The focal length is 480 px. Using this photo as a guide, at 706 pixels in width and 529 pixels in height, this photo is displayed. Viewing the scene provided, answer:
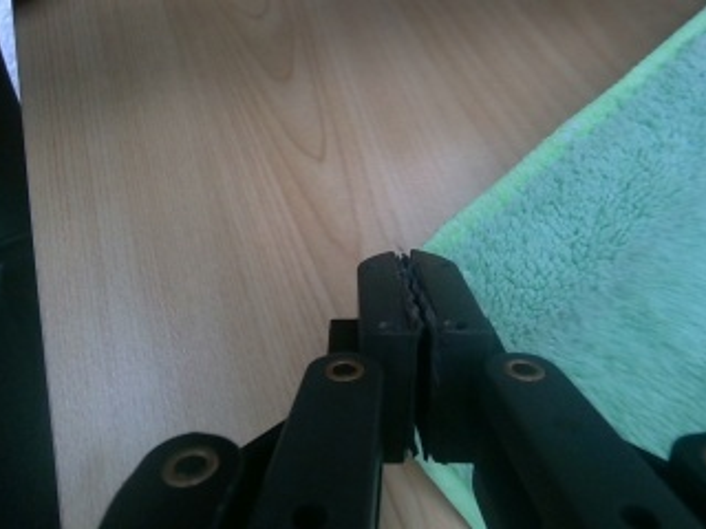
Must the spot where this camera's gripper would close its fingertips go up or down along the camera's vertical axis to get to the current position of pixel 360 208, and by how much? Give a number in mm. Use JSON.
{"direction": "up", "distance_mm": 25}

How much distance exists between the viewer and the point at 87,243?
6.28 inches

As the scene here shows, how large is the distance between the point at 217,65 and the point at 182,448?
0.167m

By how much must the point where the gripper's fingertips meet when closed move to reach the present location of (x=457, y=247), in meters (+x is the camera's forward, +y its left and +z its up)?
(0.022, -0.019, 0.011)

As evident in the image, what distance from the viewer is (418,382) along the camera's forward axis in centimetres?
8.2

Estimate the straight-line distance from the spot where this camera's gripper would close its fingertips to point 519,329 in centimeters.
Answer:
4.2

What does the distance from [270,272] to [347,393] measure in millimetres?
90

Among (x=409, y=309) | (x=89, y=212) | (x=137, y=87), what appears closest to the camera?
(x=409, y=309)

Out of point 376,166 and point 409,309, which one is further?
point 376,166

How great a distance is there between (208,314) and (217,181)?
48 millimetres

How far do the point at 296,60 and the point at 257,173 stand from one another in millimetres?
53

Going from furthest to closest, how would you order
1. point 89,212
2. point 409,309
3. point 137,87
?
point 137,87 > point 89,212 > point 409,309

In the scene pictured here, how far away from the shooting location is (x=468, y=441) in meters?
0.078

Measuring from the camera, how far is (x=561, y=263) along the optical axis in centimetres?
13.8

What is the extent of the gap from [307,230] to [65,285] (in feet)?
0.260

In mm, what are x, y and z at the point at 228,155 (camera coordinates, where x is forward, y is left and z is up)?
(170, 44, 39)

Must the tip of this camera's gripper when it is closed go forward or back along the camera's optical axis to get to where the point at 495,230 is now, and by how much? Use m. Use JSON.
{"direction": "forward", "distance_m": 0.024}

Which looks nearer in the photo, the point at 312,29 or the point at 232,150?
the point at 232,150

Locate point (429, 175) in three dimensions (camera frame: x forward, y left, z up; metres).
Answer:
(0.162, -0.026, 0.030)

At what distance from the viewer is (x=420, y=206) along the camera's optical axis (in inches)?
6.22

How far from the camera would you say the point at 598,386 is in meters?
0.117

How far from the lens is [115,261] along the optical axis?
15.6 centimetres

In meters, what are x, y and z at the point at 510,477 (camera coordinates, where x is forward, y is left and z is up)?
(0.061, -0.020, -0.027)

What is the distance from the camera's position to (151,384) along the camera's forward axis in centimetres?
14.0

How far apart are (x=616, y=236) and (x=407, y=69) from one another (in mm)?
97

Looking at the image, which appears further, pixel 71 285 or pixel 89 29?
pixel 89 29

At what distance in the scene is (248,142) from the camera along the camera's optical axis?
17.2 centimetres
